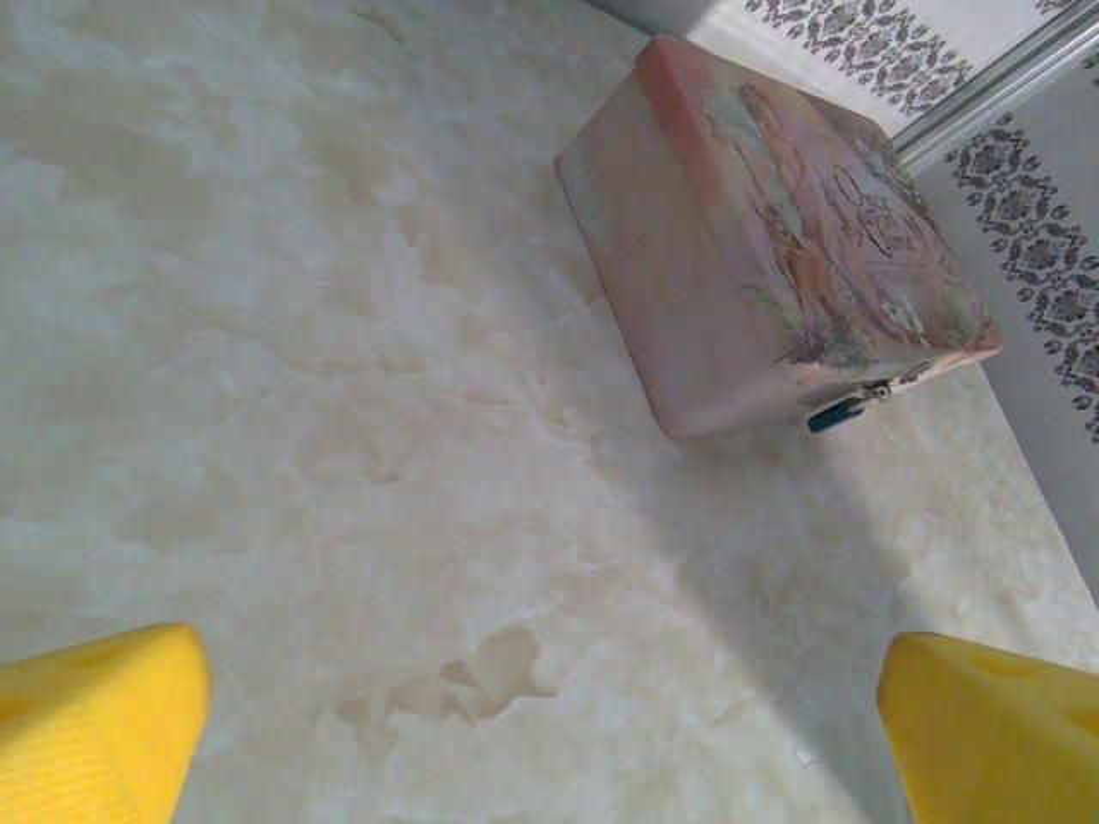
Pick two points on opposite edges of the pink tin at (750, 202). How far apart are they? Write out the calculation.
Real span ≈ 21.6 cm
Edges: (678, 40), (845, 417)
Apparent span = sqrt((845 - 678)^2 + (417 - 40)^2) = 412 px
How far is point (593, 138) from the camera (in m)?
0.348
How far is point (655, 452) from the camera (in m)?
0.323
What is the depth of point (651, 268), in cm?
32.5
